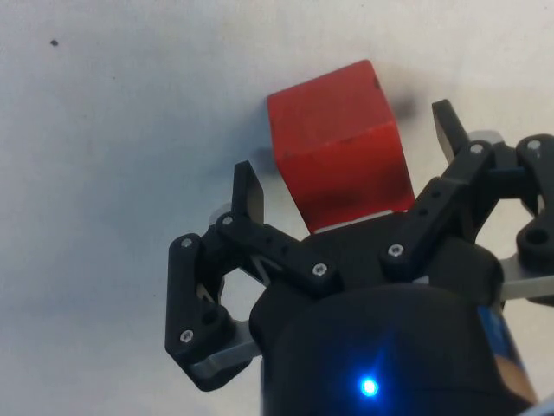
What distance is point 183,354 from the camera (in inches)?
5.71

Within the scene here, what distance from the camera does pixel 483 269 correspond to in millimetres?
131

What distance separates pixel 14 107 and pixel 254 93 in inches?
4.22

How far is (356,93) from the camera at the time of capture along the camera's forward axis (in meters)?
0.218

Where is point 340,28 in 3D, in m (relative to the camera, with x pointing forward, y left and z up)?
(0.225, -0.026, 0.080)

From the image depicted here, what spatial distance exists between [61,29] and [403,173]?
15.1 cm

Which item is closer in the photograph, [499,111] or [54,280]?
[499,111]

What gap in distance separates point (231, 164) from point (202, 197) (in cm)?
2.7

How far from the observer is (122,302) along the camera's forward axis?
0.336 meters

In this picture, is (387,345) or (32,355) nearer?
(387,345)

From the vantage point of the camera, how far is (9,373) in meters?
0.380

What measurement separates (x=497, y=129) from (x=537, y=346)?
229 millimetres

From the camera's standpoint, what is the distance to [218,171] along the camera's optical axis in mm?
271

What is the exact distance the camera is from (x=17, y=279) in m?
0.313

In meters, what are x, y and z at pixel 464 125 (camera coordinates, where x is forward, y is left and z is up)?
(0.265, -0.093, 0.046)

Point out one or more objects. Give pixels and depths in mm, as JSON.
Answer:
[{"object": "cube", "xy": [338, 139], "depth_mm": 203}]

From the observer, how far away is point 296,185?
214mm

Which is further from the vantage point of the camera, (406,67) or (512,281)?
(406,67)
